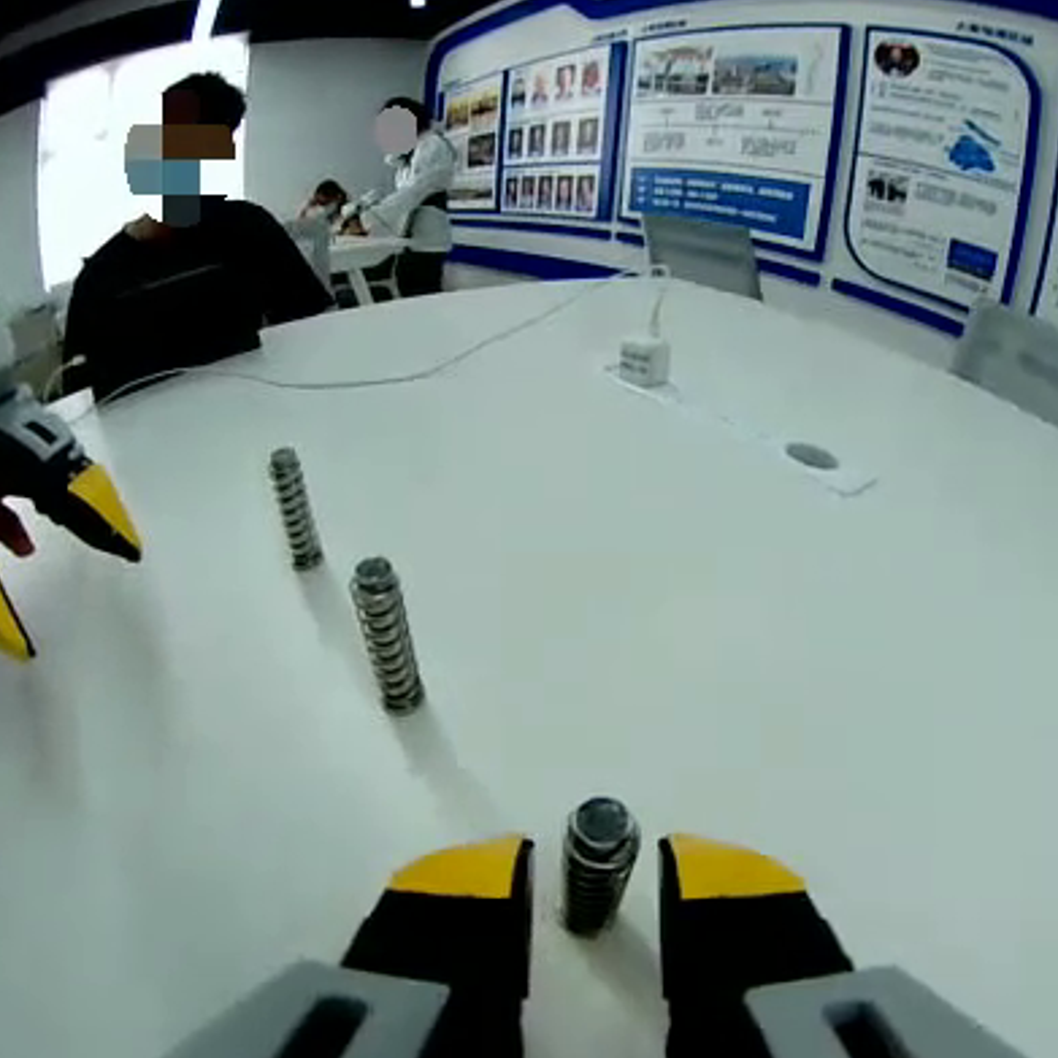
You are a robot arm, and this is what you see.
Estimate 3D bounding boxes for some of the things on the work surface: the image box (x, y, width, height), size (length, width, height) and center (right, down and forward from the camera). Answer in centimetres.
- metal spring: [563, 798, 78, 136], [1.4, 1.2, 5.7], [1.3, 7.9, 11.0] cm
- metal spring: [352, 557, 73, 157], [1.4, 0.9, 5.7], [-4.4, 3.7, 17.5] cm

